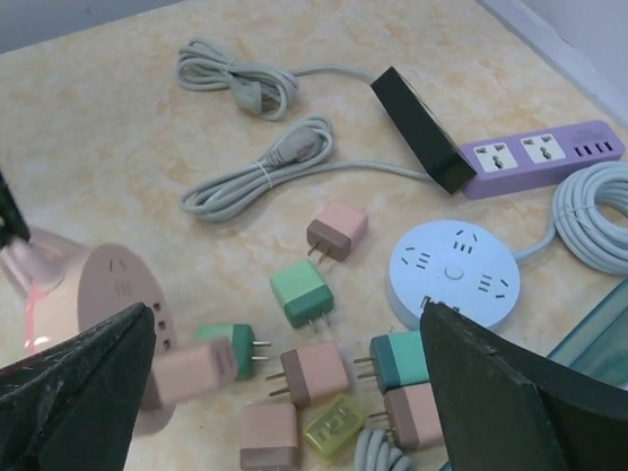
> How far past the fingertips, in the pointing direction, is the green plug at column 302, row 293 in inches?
6.1 inches
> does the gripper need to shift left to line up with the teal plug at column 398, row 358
no
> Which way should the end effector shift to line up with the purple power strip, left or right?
right
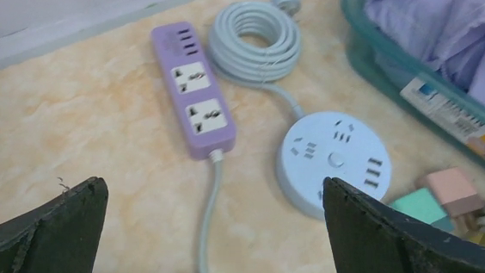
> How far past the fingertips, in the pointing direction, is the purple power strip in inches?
8.5 inches
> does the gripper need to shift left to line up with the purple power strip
yes
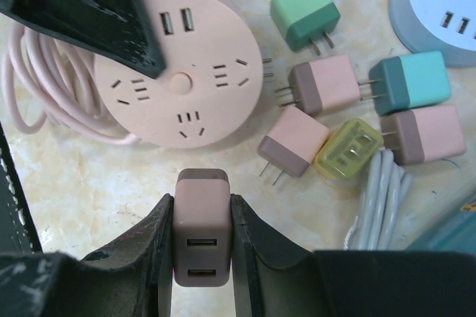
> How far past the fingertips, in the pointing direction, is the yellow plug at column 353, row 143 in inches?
2.2 inches
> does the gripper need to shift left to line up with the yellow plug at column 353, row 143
no
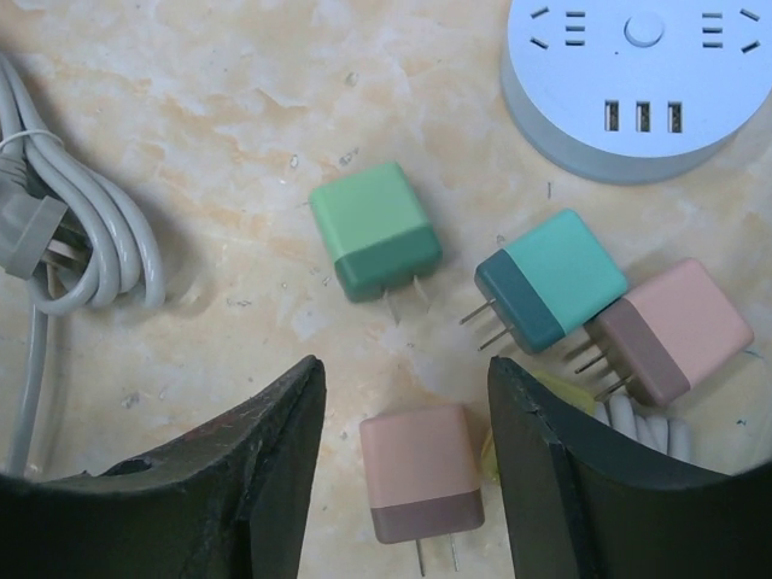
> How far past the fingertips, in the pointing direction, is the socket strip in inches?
4.5 inches
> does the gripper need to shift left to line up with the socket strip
no
